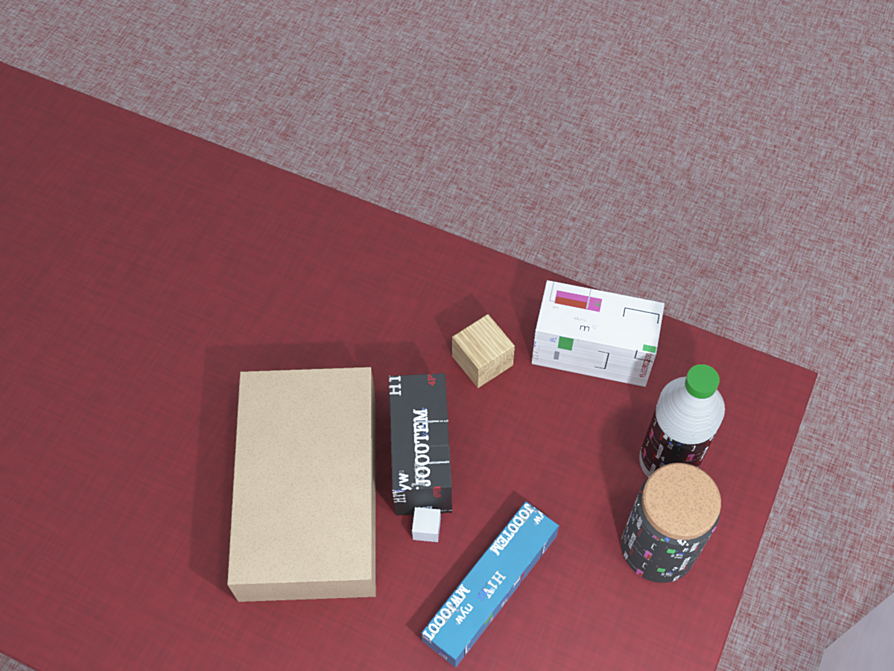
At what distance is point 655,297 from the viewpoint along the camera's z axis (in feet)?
7.815

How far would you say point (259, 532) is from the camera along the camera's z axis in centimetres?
113.6

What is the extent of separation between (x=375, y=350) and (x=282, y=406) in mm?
150

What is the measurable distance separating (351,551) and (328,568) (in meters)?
0.028

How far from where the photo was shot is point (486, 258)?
53.66 inches

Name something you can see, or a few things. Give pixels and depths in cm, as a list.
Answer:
- box [304,486]: 115.9 cm

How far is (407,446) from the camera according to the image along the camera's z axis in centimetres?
116.4

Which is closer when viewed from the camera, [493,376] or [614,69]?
[493,376]

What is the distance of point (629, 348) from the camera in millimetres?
1212

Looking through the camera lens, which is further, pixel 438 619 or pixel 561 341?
pixel 561 341

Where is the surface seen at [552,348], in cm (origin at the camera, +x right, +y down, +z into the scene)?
(11.6, 1.4, 125.1)

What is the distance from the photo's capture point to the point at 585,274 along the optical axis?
241.1cm

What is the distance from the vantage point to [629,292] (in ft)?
7.838

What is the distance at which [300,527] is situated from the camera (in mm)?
1138

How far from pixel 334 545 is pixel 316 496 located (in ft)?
0.180

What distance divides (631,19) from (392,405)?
6.074ft

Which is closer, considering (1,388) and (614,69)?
(1,388)

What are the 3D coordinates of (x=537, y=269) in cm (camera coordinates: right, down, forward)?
(10.8, -7.9, 135.5)
